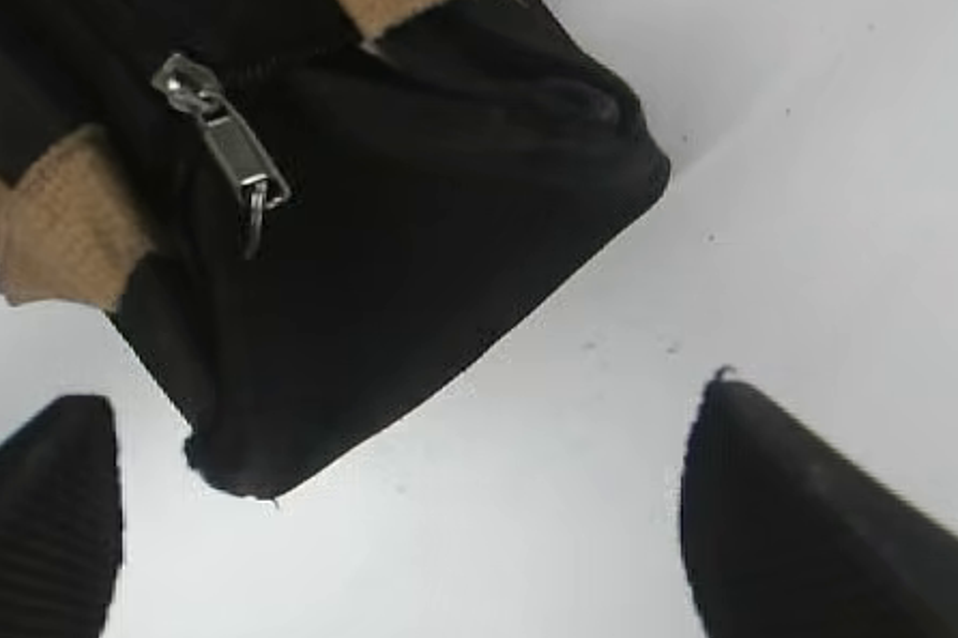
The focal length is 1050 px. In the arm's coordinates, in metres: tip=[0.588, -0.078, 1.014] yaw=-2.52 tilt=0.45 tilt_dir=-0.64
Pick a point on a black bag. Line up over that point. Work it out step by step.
Black bag: at (314, 153)
Where the gripper would land: (491, 332)
Offset right in the picture: about -0.031 m
Offset up in the picture: about 0.048 m
Picture right, in the arm's axes = (cos(yaw), sin(yaw)) = (cos(-2.52), sin(-2.52)) = (-0.813, -0.582)
Picture up, in the arm's axes = (-sin(yaw), cos(yaw)) = (0.582, -0.813)
Move = offset right * picture right + offset up * picture up = -0.031 * (-0.813, -0.582) + 0.048 * (0.582, -0.813) = (0.053, -0.021) m
New position = tip + move = (0.588, -0.078) + (0.053, -0.021) = (0.641, -0.099) m
Distance to move = sqrt(0.053^2 + (-0.021)^2) = 0.057 m
Lined up to begin with (within 0.02 m)? 0.057 >= 0.02, so no
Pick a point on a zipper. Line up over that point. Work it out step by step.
Zipper: at (190, 84)
Where the gripper would land: (491, 332)
Offset right in the picture: about -0.057 m
Offset up in the picture: about 0.062 m
Picture right, in the arm's axes = (cos(yaw), sin(yaw)) = (cos(-2.52), sin(-2.52)) = (-0.813, -0.582)
Picture up, in the arm's axes = (-sin(yaw), cos(yaw)) = (0.582, -0.813)
Move = offset right * picture right + offset up * picture up = -0.057 * (-0.813, -0.582) + 0.062 * (0.582, -0.813) = (0.082, -0.017) m
New position = tip + move = (0.588, -0.078) + (0.082, -0.017) = (0.670, -0.095) m
Distance to move = sqrt(0.082^2 + (-0.017)^2) = 0.084 m
Lined up to begin with (within 0.02 m)? 0.084 >= 0.02, so no
